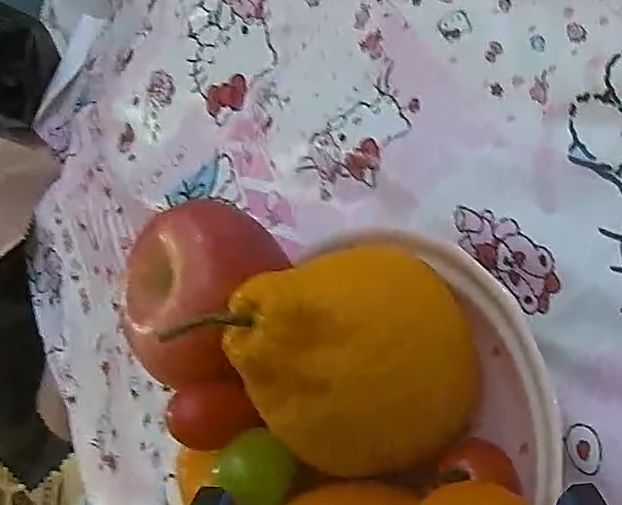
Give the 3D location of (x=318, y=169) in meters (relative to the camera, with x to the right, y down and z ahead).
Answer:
(0.003, -0.044, 0.313)

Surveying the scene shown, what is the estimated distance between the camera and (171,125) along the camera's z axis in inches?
18.13

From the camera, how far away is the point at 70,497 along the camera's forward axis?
1861 millimetres

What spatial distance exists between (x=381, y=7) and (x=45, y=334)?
17.26 inches

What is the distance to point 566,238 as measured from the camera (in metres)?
0.202

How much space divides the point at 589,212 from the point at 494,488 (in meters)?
0.104

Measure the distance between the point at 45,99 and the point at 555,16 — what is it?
68.2 cm

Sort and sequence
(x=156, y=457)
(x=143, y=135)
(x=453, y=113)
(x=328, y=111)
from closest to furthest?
(x=453, y=113), (x=328, y=111), (x=156, y=457), (x=143, y=135)

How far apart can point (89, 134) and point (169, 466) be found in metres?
0.356

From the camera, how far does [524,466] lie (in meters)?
0.193

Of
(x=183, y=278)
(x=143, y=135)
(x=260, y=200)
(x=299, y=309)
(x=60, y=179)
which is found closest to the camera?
(x=299, y=309)

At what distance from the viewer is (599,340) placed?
7.32 inches

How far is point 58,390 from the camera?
0.542 meters

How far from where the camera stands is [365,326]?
18.5 cm

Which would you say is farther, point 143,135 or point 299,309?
point 143,135

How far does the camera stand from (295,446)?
197 mm

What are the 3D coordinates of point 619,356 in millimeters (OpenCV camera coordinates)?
(103, 33, 180)

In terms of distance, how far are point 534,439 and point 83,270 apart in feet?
1.460

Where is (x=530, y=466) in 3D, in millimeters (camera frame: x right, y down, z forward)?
(75, 74, 188)

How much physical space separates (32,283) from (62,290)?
6.3cm

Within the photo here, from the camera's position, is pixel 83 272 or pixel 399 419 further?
pixel 83 272

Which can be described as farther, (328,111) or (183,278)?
(328,111)

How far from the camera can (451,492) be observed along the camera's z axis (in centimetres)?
16.0
